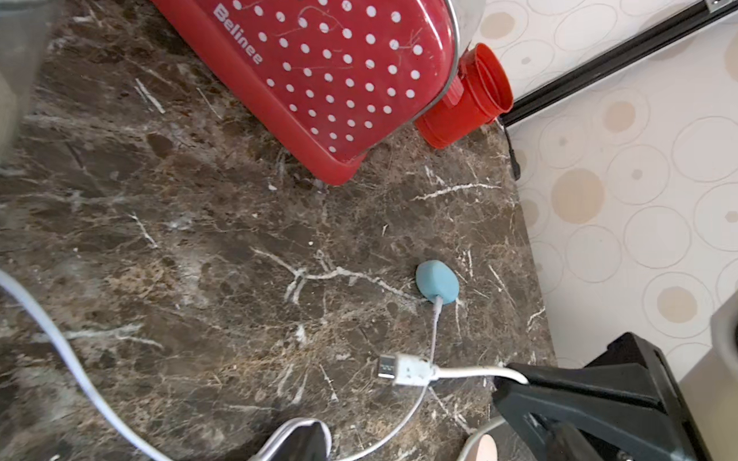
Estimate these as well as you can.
Find the depth of the surface at [180, 142]. Round it. -> 12 in or so.
Is the surface at [121, 283] further back in the scene than the surface at [698, 106]? (yes/no) -> no
Which of these is closer to the viewer: the surface at [569, 15] or the surface at [408, 75]? -> Looks like the surface at [408, 75].
How much distance separates the camera from the surface at [339, 158]? Round it. -> Estimated at 14 in.
Depth reading at the surface at [139, 90]? Round it. -> The surface at [139, 90] sits about 12 in away.
what is distance between the surface at [569, 15] and the surface at [180, 142]
Round it. -> 24 in
